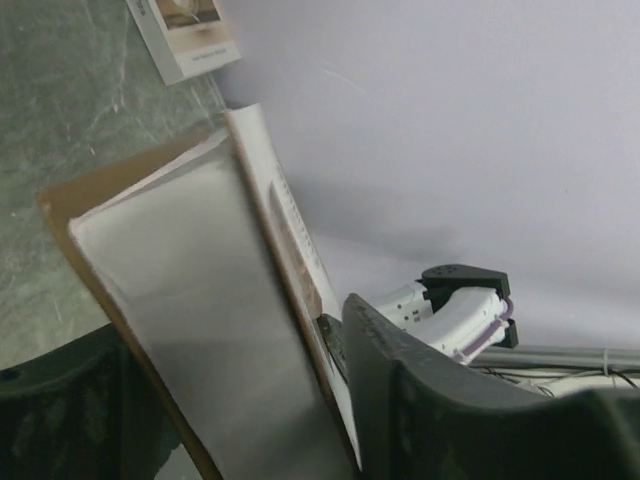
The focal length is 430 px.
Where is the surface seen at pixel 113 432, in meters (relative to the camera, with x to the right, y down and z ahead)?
(-0.040, 0.037, 0.079)

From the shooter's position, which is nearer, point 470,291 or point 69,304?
point 69,304

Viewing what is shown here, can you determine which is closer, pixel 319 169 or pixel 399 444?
pixel 399 444

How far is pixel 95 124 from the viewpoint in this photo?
0.53m

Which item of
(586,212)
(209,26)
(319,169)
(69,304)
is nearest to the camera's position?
(69,304)

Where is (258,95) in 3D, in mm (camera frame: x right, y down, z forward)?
(-109, -254, 753)

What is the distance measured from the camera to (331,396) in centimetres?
11.2

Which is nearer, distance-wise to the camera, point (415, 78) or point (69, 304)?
point (69, 304)

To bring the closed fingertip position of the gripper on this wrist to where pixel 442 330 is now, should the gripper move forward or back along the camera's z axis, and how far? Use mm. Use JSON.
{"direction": "forward", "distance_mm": 322}

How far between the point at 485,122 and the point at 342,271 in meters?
0.39

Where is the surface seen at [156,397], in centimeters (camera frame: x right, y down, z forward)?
(-4.0, 3.8, 10.1)

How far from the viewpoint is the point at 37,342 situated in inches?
17.57

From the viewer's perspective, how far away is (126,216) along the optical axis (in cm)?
8.6

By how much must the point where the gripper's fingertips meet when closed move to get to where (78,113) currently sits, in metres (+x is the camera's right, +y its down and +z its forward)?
(-0.284, -0.178, 0.368)

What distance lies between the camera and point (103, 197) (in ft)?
0.28

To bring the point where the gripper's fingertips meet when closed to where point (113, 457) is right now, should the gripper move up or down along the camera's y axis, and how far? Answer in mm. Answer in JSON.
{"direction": "down", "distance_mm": 23}

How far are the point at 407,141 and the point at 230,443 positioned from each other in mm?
628

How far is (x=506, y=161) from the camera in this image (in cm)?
62.9

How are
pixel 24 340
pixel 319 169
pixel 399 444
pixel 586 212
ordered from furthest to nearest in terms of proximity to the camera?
pixel 319 169, pixel 586 212, pixel 24 340, pixel 399 444

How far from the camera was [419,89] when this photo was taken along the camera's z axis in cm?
63.3

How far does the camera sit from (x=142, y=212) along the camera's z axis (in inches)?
3.40

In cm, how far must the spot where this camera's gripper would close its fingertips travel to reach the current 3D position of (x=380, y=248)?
66.6

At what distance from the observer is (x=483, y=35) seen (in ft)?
1.86

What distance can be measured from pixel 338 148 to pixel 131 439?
0.68 meters

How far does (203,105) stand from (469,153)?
42.4cm

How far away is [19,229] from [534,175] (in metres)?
0.66

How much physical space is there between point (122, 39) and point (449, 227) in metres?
0.57
